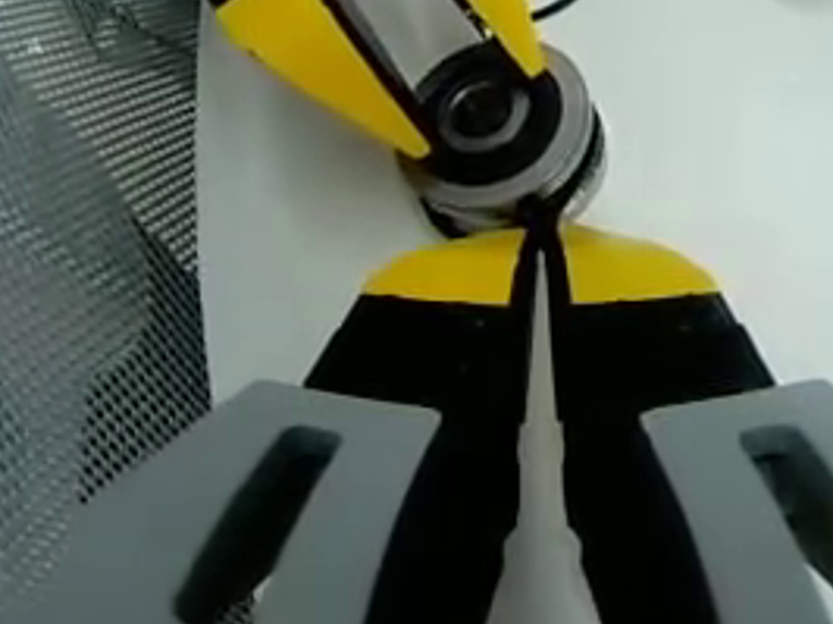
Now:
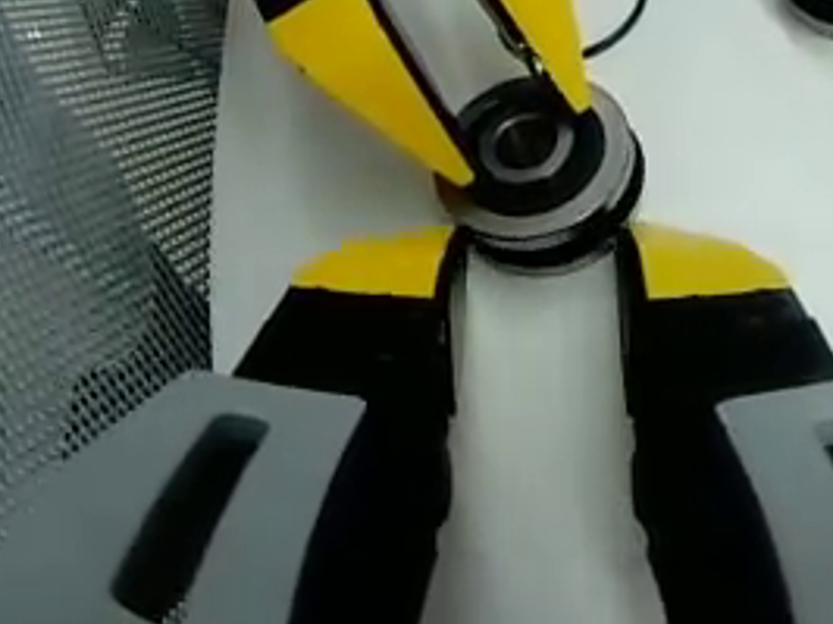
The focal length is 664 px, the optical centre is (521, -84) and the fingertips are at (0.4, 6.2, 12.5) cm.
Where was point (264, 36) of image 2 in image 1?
[217, 23]
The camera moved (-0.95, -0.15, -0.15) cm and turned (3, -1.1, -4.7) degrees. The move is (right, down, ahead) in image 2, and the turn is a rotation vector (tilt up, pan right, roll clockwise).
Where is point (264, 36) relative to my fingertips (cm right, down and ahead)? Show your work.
Same point in image 1: (217, 23)
Lens distortion: too large to triangulate
Depth by eye: about 21.0 cm
Right of the camera: about -8.7 cm
Down from the camera: about 4.0 cm
From the fingertips = (right, down, depth) - fingertips = (-8.7, 4.0, 21.0) - (0.4, 6.2, 12.5) = (-9.1, -2.2, 8.5) cm
Between the fingers? no
